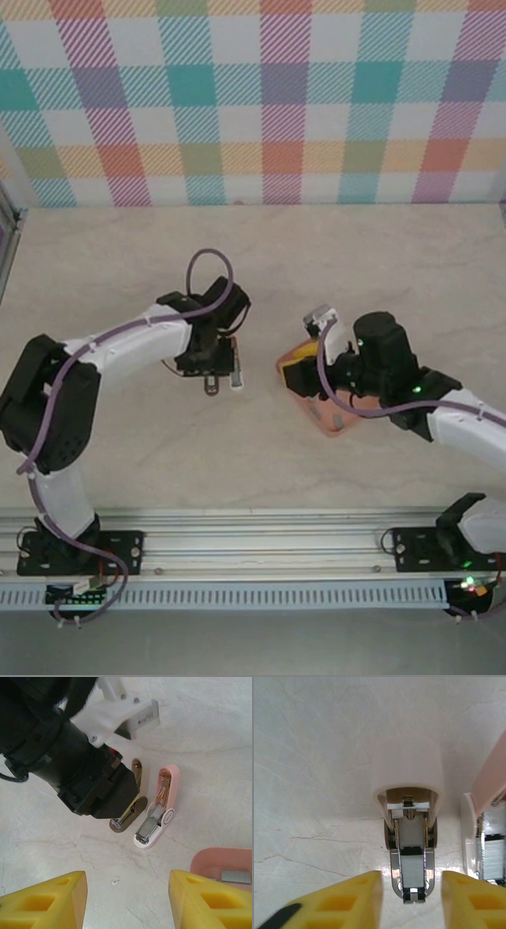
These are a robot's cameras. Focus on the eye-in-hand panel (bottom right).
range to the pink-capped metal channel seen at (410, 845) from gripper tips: 2.3 cm
